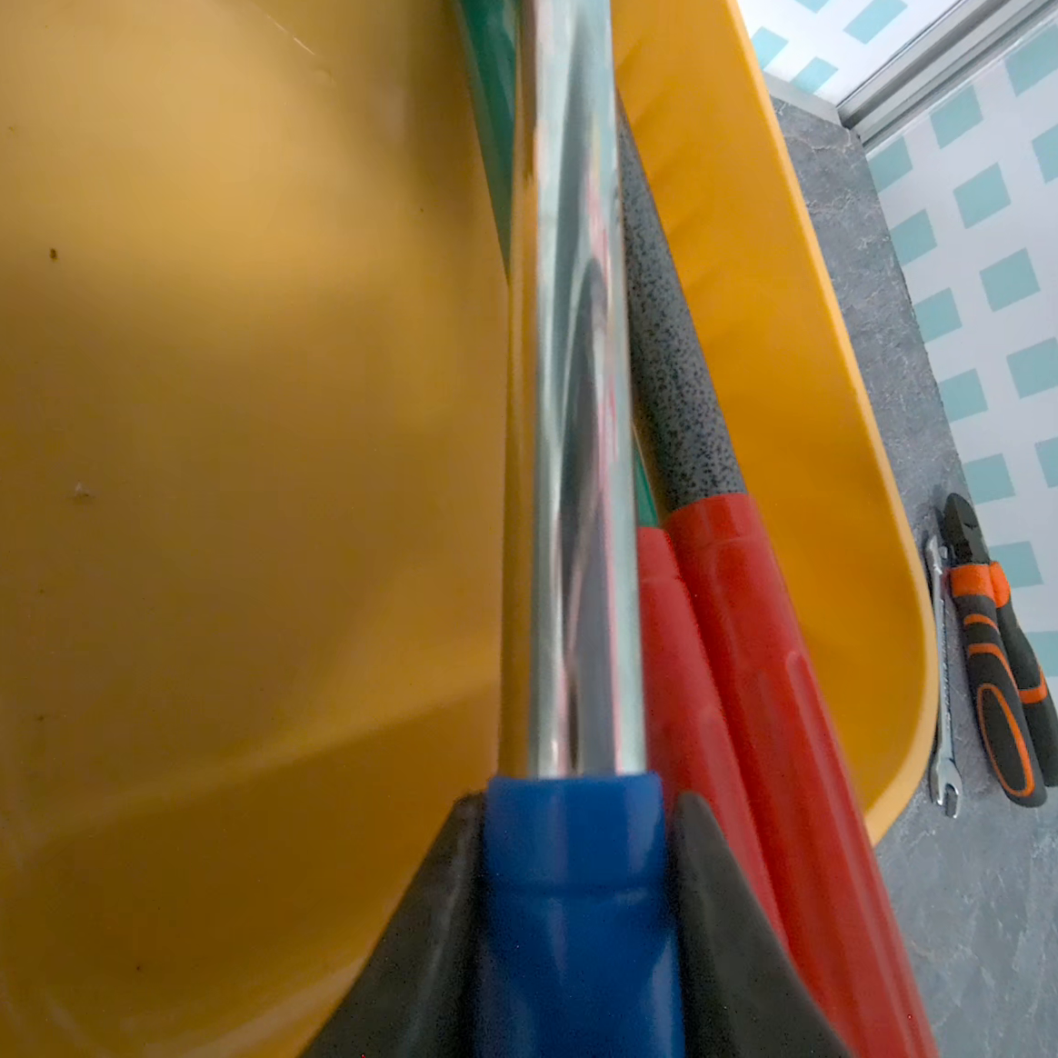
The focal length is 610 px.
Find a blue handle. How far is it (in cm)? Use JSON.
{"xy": [578, 938], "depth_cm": 7.3}
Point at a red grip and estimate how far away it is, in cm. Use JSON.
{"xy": [844, 938], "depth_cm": 10.9}
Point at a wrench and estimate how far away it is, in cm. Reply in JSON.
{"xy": [942, 791], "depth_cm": 29.9}
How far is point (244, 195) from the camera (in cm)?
16.8
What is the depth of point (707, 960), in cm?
6.6
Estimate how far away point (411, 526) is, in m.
0.17
